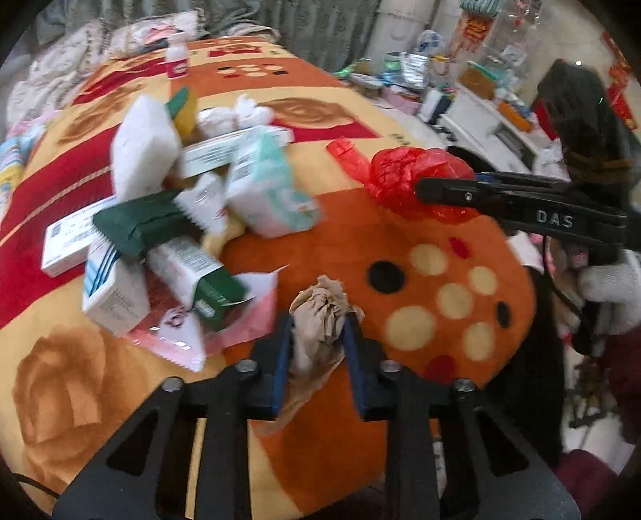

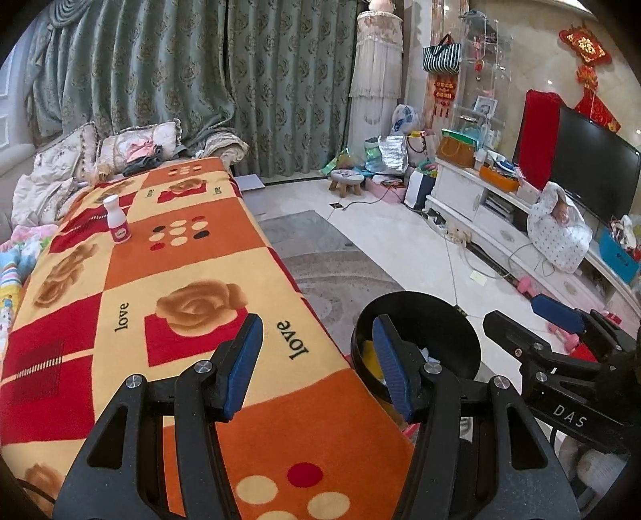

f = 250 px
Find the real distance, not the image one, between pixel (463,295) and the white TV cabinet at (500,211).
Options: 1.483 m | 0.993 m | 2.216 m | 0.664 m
0.664 m

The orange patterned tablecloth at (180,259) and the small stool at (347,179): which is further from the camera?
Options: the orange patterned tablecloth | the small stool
the small stool

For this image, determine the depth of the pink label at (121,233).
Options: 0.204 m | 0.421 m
0.421 m

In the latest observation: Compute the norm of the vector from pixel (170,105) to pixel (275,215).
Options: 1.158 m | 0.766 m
1.158 m

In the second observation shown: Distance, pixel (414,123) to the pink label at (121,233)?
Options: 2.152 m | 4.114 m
2.152 m

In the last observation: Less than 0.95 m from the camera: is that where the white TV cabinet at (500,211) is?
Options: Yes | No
No

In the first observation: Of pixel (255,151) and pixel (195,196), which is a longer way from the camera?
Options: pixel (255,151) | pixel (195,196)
pixel (255,151)

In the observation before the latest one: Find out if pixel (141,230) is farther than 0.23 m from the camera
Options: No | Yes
No

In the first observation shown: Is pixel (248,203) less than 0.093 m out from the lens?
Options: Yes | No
No

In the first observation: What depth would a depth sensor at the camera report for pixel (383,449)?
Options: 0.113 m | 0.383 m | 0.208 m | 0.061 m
0.113 m

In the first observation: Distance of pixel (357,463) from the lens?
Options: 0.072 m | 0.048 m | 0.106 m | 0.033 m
0.106 m

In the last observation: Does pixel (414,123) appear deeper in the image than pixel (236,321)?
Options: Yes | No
Yes

